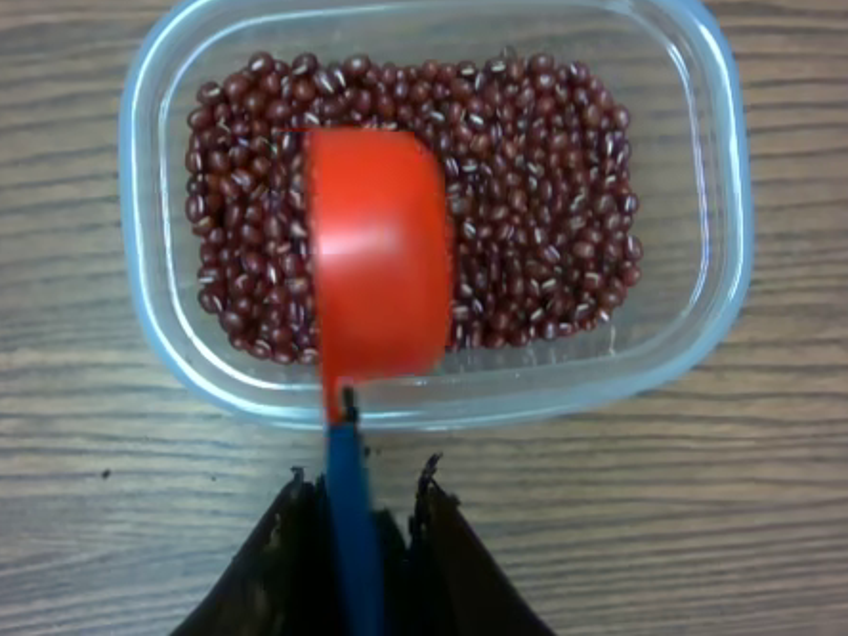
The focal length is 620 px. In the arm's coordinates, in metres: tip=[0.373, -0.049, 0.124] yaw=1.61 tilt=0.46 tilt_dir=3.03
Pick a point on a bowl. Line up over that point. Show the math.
Bowl: at (594, 8)
Going straight down, the gripper lands at: (377, 516)
Offset right in the picture ≈ 0.062 m
Offset up in the picture ≈ 0.113 m
Picture right, in the arm's axes = (cos(yaw), sin(yaw)) = (cos(1.61), sin(1.61)) = (-0.039, 0.999)
Picture up, in the arm's axes = (-sin(yaw), cos(yaw)) = (-0.999, -0.039)
Move = offset right × picture right + offset up × picture up = 0.062 × (-0.039, 0.999) + 0.113 × (-0.999, -0.039) = (-0.115, 0.058) m
Goal = tip + move = (0.373, -0.049) + (-0.115, 0.058) = (0.258, 0.009) m
Distance to move = √((-0.115)² + 0.058²) = 0.129 m
Lined up to begin with (within 0.02 m)? 0.129 ≥ 0.02, so no
